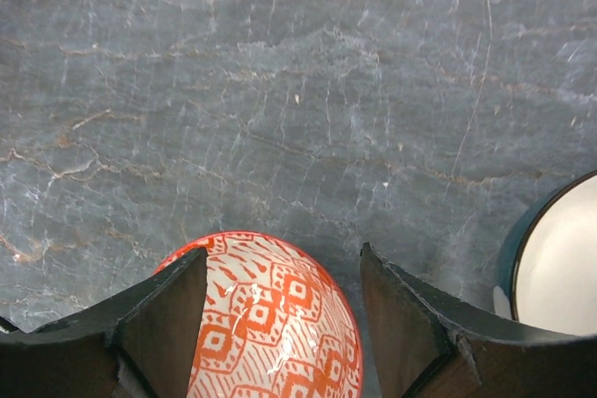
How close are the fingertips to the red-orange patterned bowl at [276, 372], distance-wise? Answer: 98 millimetres.
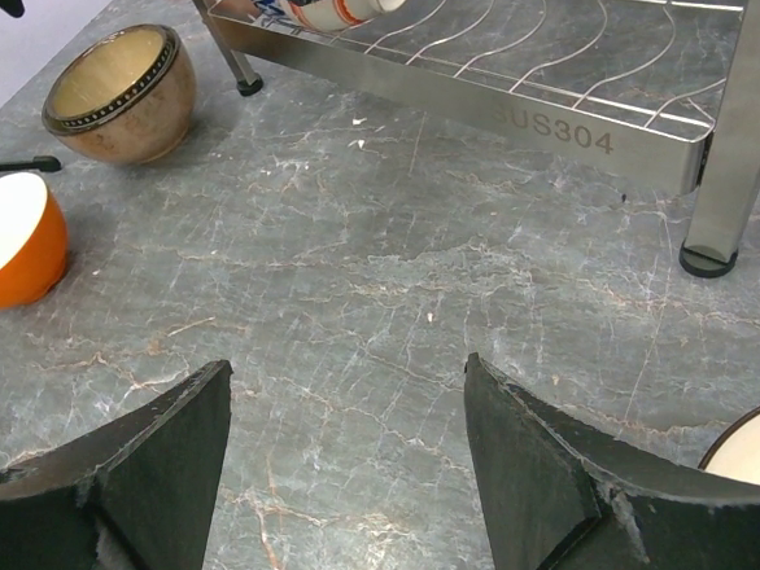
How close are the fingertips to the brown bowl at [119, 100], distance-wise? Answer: 355 millimetres.
